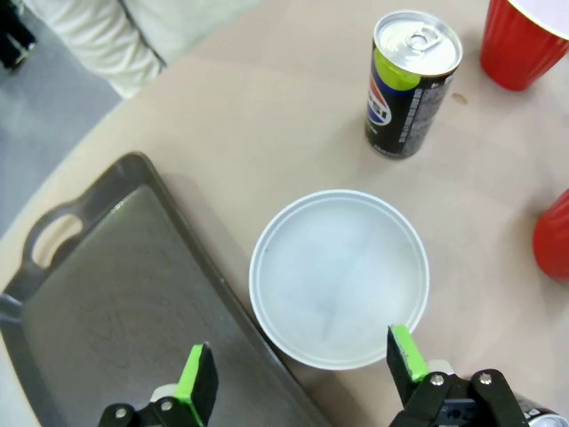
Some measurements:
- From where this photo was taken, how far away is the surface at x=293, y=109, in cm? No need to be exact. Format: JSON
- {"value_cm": 28}
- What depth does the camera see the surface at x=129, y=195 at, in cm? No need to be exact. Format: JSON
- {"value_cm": 26}
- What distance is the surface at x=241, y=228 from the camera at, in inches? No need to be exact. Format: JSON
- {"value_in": 10}
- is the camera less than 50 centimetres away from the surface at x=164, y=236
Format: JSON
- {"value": true}
